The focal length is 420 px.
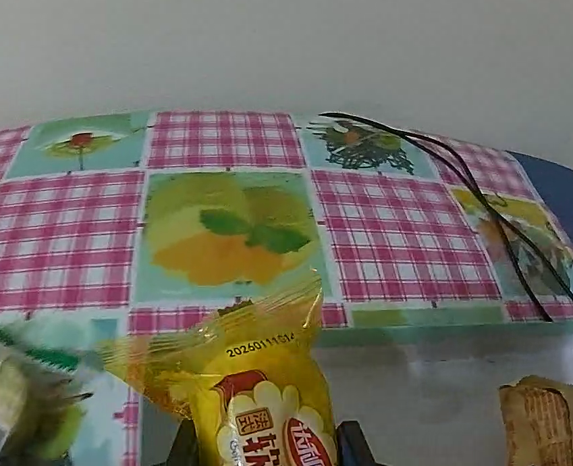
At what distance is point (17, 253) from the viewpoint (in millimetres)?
229

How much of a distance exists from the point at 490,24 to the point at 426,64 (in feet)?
0.301

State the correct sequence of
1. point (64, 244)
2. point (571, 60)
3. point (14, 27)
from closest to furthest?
1. point (64, 244)
2. point (14, 27)
3. point (571, 60)

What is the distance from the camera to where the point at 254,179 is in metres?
0.306

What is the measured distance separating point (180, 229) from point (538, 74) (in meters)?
0.436

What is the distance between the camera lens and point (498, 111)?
427 mm

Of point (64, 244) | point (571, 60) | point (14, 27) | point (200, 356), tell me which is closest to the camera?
point (200, 356)

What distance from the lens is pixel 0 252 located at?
22.8cm

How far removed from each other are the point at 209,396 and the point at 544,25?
50.3cm

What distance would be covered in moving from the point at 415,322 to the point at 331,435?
15.5 centimetres

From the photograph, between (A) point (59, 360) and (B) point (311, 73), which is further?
(B) point (311, 73)

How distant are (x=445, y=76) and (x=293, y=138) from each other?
0.186 meters

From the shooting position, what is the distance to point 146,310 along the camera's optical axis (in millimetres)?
216

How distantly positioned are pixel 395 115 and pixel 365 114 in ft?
0.107

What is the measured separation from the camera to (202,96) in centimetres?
37.2

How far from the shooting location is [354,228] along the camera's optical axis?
0.932ft

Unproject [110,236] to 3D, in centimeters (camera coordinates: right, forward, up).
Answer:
(-11.1, 24.9, 0.1)

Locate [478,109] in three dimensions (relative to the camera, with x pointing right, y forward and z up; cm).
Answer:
(21.5, 42.3, 15.0)

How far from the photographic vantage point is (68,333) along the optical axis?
0.650 feet

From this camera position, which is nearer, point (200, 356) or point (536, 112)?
point (200, 356)

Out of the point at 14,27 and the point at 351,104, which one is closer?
the point at 14,27

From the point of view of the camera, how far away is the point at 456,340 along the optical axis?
21.6cm

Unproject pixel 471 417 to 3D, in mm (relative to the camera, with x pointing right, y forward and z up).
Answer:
(104, 195, -96)
